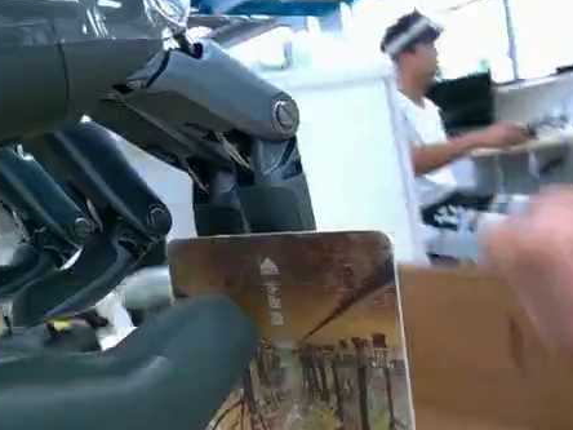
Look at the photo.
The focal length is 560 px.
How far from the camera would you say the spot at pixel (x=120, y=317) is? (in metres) 0.594 metres or so.
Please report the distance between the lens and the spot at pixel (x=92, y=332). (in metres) Roughly 0.533 metres from the viewpoint.
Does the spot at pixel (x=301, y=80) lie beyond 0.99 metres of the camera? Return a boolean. false
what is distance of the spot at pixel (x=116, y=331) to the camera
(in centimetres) Around 56.8 centimetres.
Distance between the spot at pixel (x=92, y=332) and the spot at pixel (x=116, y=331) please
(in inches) Looks like 1.5 inches.
